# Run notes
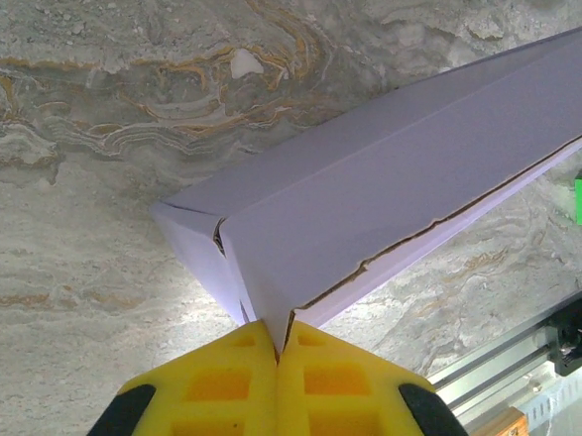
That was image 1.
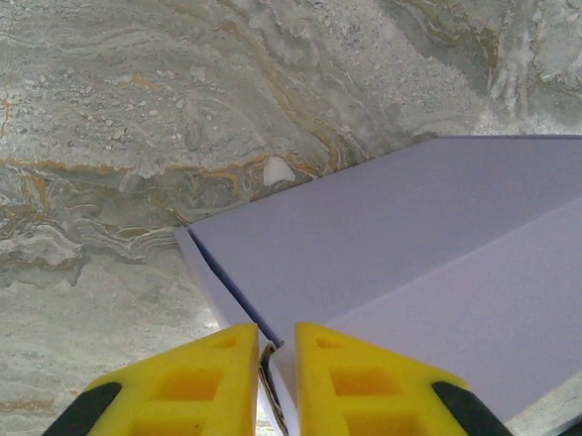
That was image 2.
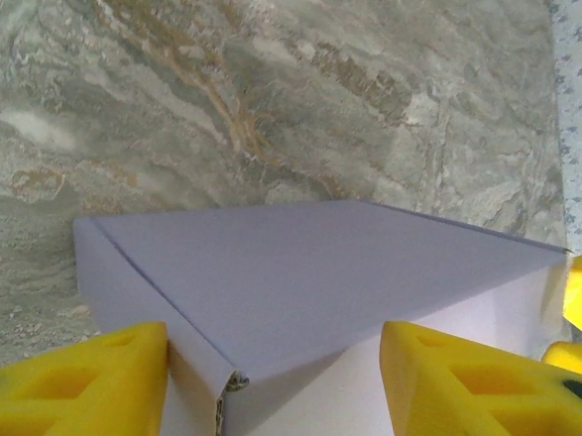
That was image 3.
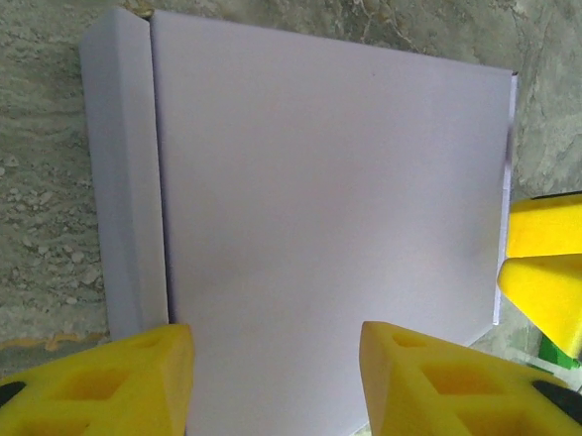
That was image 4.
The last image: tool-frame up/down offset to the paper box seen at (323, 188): 2.3 centimeters up
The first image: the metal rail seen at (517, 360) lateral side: right
